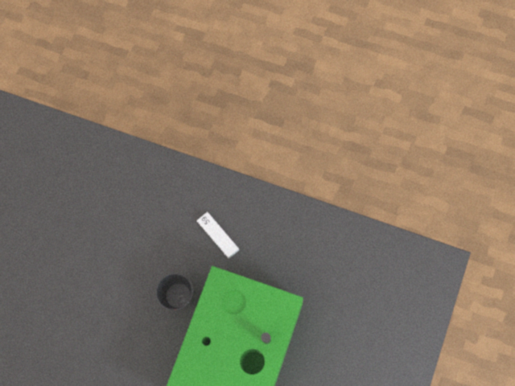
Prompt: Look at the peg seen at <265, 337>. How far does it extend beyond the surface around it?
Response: 3 centimeters

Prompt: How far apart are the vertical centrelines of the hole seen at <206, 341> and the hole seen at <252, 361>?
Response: 7 centimeters

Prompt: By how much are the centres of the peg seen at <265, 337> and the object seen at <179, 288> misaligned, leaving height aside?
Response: 15 centimeters

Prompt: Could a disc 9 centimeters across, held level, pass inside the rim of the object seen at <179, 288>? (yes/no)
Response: No

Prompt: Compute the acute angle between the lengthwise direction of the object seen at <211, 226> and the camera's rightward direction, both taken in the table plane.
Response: 50°

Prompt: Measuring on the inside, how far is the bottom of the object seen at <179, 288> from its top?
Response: 4 centimeters

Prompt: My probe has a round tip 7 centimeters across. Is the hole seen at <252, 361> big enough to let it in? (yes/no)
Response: No

